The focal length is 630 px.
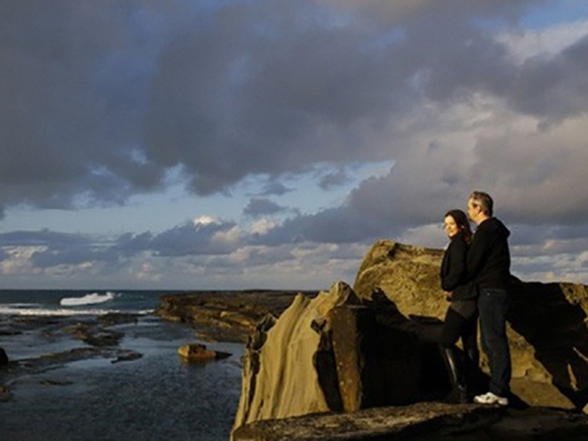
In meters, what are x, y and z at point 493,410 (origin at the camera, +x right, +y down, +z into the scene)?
(2.44, 2.33, 7.83)

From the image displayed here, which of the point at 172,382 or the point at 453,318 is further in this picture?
the point at 172,382

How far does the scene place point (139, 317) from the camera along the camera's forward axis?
239 ft

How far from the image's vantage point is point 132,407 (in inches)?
818

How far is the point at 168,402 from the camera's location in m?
21.7

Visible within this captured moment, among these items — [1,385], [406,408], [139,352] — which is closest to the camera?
[406,408]

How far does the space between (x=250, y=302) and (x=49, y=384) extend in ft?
149

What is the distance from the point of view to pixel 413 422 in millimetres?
6815

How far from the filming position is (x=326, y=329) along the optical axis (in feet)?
28.8

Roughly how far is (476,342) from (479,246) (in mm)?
1469

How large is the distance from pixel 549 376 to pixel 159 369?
2206 centimetres

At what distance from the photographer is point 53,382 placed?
24397 mm

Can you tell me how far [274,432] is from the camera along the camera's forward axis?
6230 millimetres

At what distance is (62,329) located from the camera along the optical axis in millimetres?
51580

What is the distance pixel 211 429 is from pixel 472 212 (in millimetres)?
12075

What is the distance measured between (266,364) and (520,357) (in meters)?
4.04

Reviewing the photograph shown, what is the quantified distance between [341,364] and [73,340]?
37.0 metres

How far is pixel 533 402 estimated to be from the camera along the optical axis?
9.24m

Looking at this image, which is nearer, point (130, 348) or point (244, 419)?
point (244, 419)

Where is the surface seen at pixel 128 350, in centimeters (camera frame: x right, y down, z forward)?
(-964, 758, 3661)

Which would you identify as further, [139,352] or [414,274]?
[139,352]

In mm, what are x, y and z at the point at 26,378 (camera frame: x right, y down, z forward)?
(-10854, 6441, 25301)

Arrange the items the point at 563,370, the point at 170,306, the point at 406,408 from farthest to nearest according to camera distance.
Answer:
the point at 170,306
the point at 563,370
the point at 406,408
